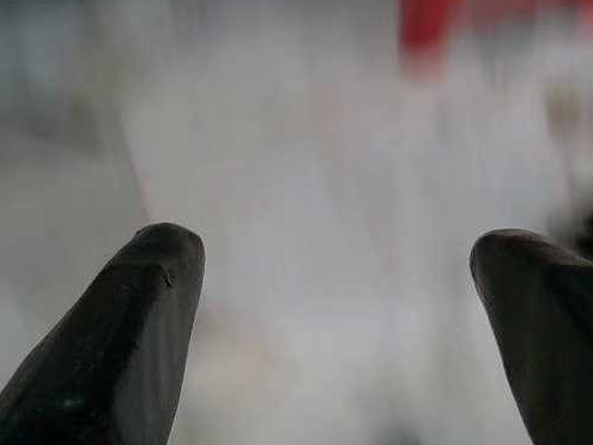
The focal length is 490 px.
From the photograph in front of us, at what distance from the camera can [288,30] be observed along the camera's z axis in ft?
2.824

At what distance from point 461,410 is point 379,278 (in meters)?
0.203

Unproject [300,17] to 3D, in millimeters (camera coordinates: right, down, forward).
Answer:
(7, -369, 866)

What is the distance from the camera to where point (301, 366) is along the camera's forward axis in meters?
0.674

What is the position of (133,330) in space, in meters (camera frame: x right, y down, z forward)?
(-0.021, 0.014, 0.063)

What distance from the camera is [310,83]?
0.830 m

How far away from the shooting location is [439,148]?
30.35 inches

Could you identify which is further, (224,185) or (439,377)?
(224,185)

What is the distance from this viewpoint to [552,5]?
81.1cm

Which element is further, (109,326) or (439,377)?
(439,377)

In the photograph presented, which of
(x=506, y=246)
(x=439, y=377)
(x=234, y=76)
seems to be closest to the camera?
(x=506, y=246)

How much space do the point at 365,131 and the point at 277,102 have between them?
0.525ft

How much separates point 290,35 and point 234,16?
116 millimetres

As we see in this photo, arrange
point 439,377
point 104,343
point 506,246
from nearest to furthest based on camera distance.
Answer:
point 104,343, point 506,246, point 439,377

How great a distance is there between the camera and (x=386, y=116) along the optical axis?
0.801 metres

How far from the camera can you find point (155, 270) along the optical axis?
75 millimetres

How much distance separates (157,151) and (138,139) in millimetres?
44

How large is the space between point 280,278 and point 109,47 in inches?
21.71

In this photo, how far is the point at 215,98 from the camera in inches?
33.14

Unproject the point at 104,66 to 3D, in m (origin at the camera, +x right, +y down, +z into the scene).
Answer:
(-0.351, -0.286, 0.889)

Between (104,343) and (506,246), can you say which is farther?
(506,246)

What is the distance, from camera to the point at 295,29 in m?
0.860

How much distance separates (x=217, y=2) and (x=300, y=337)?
2.059ft
